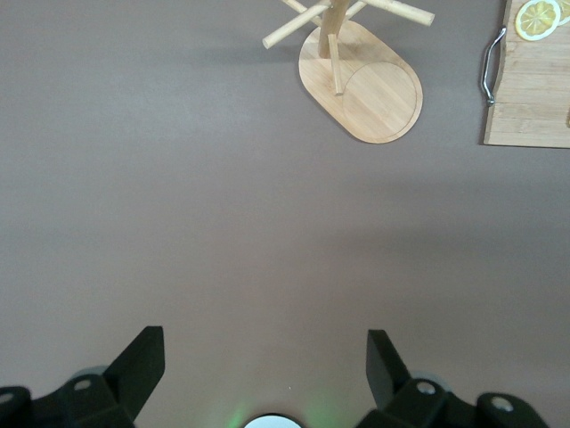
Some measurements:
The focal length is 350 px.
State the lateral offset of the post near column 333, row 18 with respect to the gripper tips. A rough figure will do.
Right: 6 centimetres

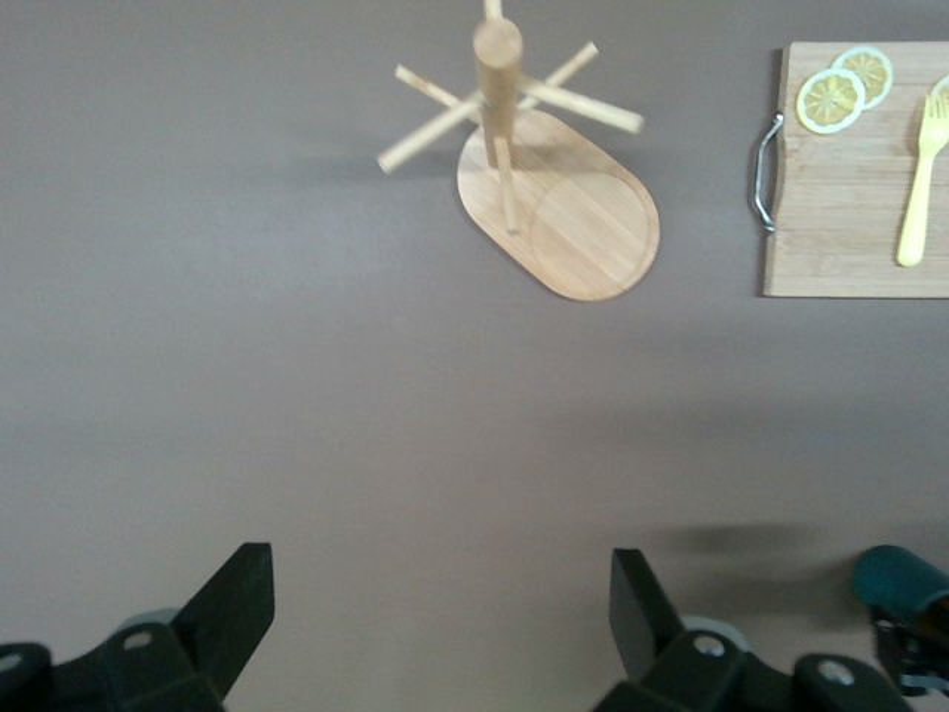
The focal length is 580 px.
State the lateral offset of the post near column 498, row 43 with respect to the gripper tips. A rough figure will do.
Right: 2 centimetres

